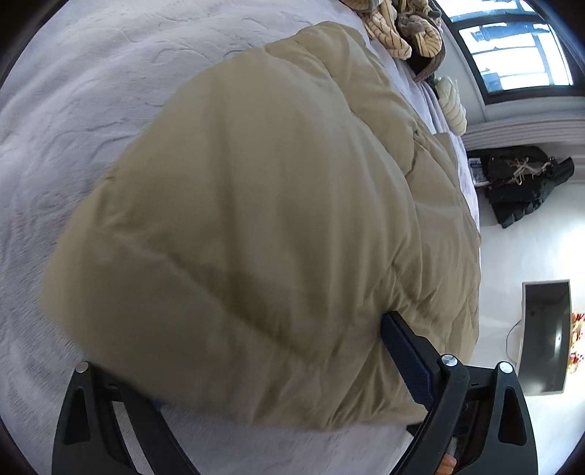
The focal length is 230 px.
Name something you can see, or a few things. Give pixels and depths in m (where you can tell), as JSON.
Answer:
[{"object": "tan padded garment", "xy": [263, 204], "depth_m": 0.085}, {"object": "bed", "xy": [74, 109]}]

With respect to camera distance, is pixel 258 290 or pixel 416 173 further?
pixel 416 173

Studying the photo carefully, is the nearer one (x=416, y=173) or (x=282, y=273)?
(x=282, y=273)

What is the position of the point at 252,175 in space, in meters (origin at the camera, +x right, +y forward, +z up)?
(-0.016, 0.084, 0.029)

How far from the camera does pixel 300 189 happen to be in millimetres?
92

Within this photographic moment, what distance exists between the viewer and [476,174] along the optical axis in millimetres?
1242

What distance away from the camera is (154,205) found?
6.8 cm

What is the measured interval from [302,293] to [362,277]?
34mm

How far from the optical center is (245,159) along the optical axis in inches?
3.25

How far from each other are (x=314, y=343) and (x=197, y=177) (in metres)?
0.087

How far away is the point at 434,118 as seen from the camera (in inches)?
19.40

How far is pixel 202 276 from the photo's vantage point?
0.077m

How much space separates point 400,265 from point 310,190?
72 mm

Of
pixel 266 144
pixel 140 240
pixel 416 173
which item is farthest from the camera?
pixel 416 173

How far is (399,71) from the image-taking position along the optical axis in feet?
1.208

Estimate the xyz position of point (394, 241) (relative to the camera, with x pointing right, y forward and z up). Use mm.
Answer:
(56, 119, 5)

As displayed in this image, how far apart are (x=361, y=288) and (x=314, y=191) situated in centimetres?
5.3

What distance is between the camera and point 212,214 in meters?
0.077
